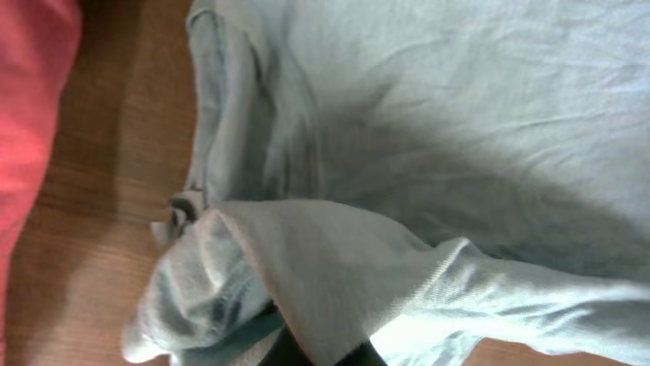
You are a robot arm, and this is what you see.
What distance separates the spot at (560, 278) from the camera? Roughly is fine. 20 cm.
how much further back is the spot at (61, 334) compared to the spot at (71, 47)
Roughly is fine. 4 cm.
I want the depth gap: how far behind the spot at (35, 39) is the spot at (67, 304)? Roughly is fine. 4 cm.
